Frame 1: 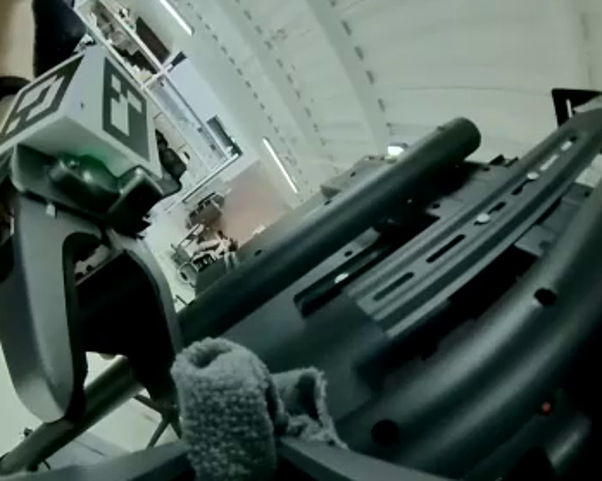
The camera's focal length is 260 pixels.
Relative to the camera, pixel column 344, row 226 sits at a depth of 27.4 cm.
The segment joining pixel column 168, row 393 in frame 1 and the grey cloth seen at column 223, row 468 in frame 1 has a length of 7.9 cm.
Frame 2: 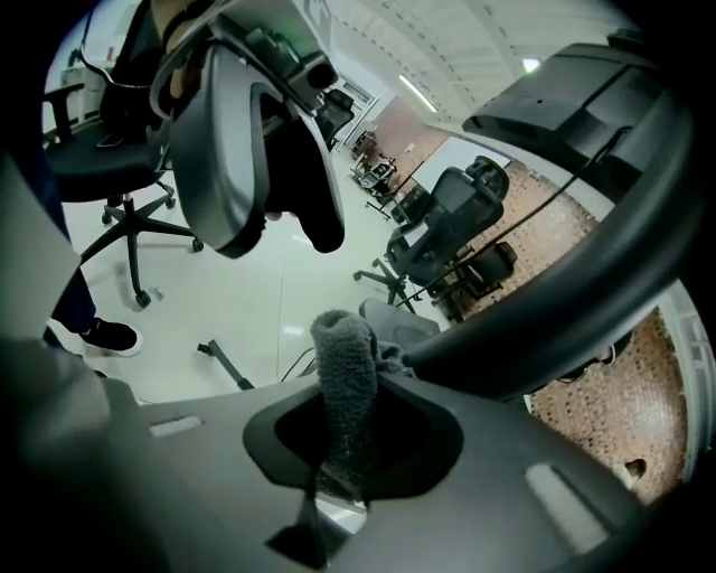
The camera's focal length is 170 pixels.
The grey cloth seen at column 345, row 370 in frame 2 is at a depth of 7.3 cm.
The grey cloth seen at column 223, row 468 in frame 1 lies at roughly 5.7 cm from the camera.
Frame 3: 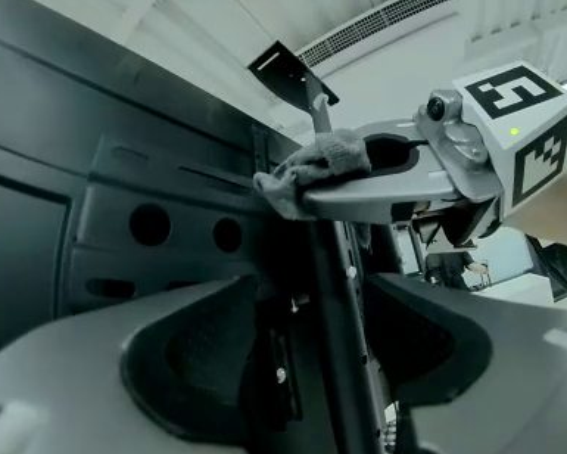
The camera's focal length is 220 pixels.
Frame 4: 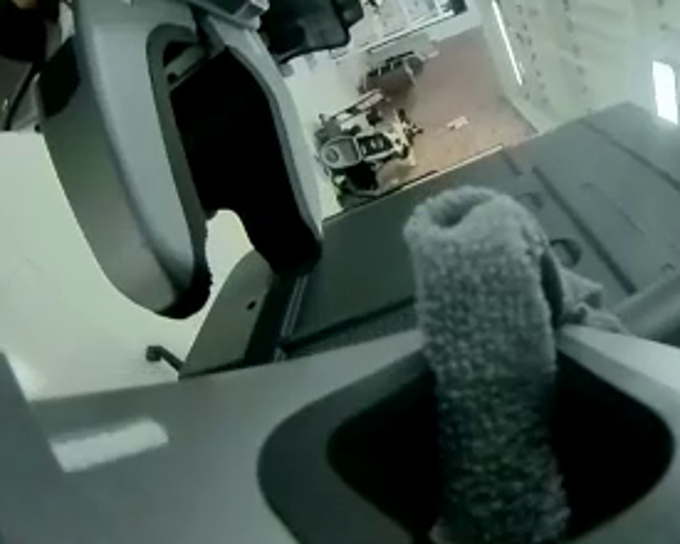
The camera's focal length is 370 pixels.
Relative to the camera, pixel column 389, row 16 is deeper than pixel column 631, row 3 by 276.7 cm.
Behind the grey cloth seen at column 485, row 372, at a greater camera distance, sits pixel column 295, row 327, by 39.2 cm.
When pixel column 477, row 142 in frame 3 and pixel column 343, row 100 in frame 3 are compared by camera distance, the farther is pixel column 343, row 100 in frame 3.
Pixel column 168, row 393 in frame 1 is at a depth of 11.5 cm.
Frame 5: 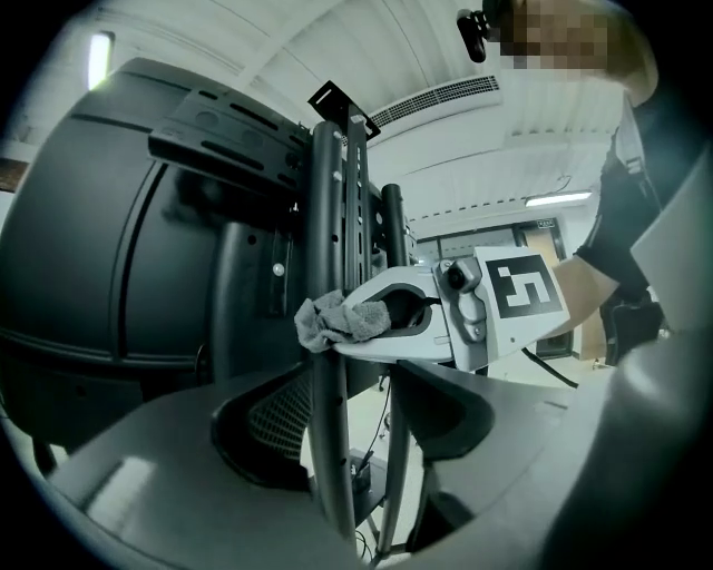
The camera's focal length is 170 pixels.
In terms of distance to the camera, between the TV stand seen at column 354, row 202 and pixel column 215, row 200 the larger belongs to the TV stand seen at column 354, row 202.
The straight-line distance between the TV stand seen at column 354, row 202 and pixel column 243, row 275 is 23.4 cm.
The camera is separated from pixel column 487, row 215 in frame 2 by 67.5 cm.
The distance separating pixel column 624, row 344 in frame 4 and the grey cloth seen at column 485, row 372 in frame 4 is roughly 3.5 cm.
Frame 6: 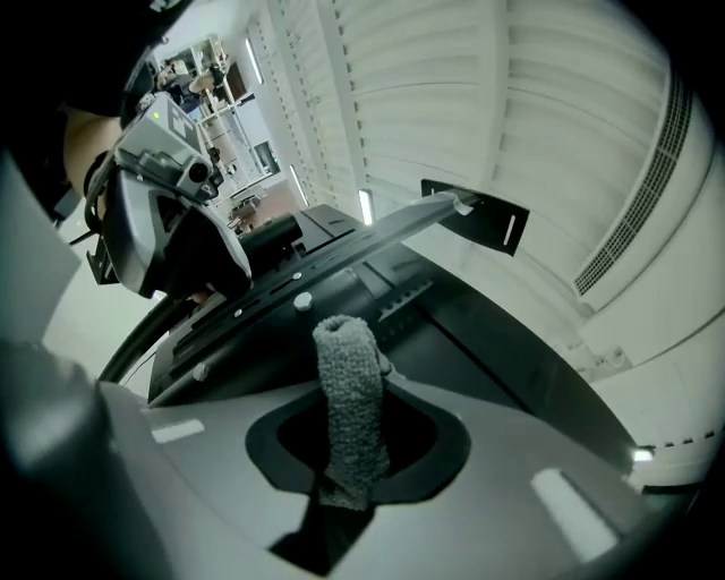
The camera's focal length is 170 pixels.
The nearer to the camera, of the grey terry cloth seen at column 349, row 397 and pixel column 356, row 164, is the grey terry cloth seen at column 349, row 397.
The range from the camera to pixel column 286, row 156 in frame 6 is 369.4 cm.
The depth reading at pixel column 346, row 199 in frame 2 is 237.5 cm.
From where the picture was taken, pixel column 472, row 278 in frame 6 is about 169.1 cm away.
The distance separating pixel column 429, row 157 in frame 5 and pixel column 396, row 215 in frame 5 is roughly 163.4 cm.
